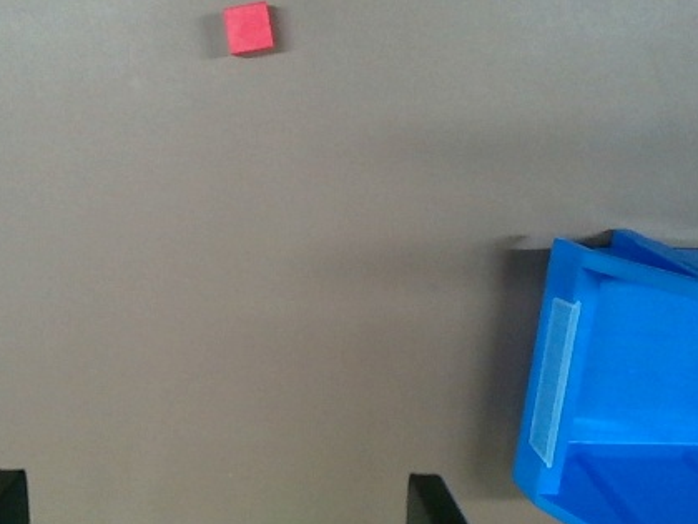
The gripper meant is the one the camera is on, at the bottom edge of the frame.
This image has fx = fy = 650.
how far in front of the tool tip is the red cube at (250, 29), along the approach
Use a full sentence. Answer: Depth-wise, along the approach, the red cube at (250, 29) lies in front of the fingers by 36.1 cm.
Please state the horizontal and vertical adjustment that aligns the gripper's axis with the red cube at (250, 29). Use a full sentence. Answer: To line the gripper up with the red cube at (250, 29) in its own frame, it should move 0.2 cm right and 22.1 cm up.
